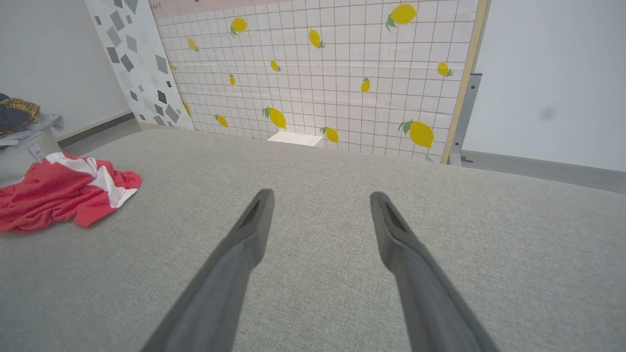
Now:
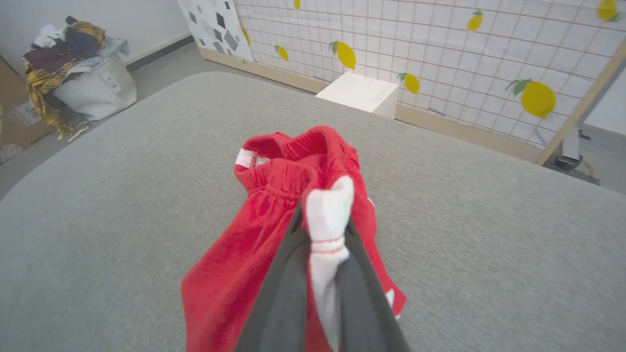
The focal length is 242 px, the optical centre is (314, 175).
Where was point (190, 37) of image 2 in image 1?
[130, 114]
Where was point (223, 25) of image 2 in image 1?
[164, 101]
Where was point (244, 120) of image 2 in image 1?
[187, 153]
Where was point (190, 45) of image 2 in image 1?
[129, 122]
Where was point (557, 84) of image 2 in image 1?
[430, 121]
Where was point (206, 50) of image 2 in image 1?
[146, 124]
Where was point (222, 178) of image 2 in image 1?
[168, 188]
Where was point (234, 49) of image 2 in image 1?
[175, 120]
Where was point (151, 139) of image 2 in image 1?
hidden
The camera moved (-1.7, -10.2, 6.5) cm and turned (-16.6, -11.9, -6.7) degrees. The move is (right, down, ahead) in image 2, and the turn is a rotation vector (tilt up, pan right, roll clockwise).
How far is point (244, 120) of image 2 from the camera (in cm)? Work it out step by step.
In image 1: (187, 153)
Lens distortion: small
Corrected for the turn = (187, 153) rotated by (16.6, 11.9, 6.7) degrees = (246, 71)
Disparity in y = 71 - 120 = -49 px
Pixels from centre = 71 - 175 = -104 px
Depth = (focal length · move down - pixels from centre · move ahead) / disparity = (242 · (-10.2) - (-104) · 6.5) / (-49) = (-2468.4 - (-676)) / (-49) = -1792.4 / (-49) = 36.6 cm
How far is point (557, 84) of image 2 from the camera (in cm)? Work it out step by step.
In image 1: (430, 121)
Lens distortion: too large to triangulate
Depth ≈ 49.5 cm
